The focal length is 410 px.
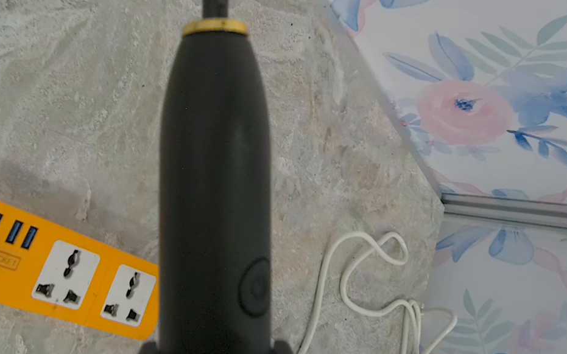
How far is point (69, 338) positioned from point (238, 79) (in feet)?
0.92

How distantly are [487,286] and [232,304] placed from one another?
77.0cm

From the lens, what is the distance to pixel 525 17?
469 millimetres

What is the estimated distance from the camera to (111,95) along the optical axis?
0.950 ft

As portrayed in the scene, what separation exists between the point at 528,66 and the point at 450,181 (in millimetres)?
305

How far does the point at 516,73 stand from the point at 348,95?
0.650 ft

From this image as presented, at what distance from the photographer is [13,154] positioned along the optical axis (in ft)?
0.79

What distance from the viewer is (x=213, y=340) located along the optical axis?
78 mm

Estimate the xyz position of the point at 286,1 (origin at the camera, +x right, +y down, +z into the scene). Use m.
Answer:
(0.001, -0.181, 0.436)

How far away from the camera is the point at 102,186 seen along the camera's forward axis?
0.29 m

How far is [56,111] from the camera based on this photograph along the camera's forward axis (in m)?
0.26

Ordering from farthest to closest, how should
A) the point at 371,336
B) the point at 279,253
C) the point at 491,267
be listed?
the point at 491,267
the point at 371,336
the point at 279,253

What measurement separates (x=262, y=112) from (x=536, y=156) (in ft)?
2.23

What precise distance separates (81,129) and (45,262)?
9.0 centimetres

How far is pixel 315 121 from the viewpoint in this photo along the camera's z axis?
49.0 centimetres

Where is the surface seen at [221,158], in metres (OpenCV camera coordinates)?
(-0.012, -0.003, 0.076)

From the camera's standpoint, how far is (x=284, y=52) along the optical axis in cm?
44.0

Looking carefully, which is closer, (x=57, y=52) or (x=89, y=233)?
(x=57, y=52)

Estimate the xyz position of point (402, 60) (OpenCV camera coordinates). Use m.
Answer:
(0.157, -0.152, 0.579)

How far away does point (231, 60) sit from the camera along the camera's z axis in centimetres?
7.8

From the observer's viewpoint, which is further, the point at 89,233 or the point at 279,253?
the point at 279,253

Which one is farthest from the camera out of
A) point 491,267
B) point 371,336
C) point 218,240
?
point 491,267

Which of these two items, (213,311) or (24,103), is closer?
(213,311)
